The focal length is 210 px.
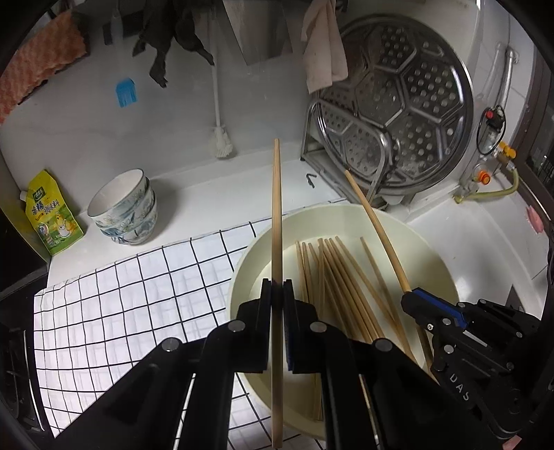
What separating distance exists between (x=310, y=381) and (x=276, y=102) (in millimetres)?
465

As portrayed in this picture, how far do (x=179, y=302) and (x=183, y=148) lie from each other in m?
0.281

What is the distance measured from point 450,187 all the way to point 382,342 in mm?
578

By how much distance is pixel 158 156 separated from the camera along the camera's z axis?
344 millimetres

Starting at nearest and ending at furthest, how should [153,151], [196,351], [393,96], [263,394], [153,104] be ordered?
[196,351] → [263,394] → [393,96] → [153,104] → [153,151]

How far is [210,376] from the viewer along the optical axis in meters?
0.052

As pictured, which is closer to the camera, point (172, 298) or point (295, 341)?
point (295, 341)

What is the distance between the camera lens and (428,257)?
0.820 feet

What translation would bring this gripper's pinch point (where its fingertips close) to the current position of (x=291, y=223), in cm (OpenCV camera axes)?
(1.9, -4.6, 14.3)

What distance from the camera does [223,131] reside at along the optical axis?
1.183 ft

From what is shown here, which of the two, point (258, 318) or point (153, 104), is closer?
point (258, 318)

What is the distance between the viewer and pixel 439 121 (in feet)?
0.614

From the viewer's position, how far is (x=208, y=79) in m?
0.280

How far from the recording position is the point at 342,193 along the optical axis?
0.406m

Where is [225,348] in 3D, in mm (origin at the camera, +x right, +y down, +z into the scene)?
(-18, 42, 66)

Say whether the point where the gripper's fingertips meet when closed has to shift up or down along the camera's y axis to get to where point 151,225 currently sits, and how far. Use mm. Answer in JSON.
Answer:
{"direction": "up", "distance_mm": 46}

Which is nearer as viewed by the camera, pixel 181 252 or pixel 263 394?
pixel 263 394

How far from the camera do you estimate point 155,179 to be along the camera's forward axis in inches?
14.53

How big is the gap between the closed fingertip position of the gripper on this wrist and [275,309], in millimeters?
16

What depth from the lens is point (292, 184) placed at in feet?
1.427

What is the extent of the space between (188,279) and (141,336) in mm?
115

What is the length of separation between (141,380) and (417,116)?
359 mm

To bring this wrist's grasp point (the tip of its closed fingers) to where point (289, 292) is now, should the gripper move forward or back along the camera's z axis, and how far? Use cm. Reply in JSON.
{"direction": "back", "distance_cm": 2.4}

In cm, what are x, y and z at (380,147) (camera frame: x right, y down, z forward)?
(15.4, -12.5, 27.0)

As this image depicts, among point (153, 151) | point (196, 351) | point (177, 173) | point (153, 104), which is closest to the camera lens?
point (196, 351)

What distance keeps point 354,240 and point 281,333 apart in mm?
237

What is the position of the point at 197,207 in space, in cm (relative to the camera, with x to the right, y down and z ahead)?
(-15.1, -4.8, 38.3)
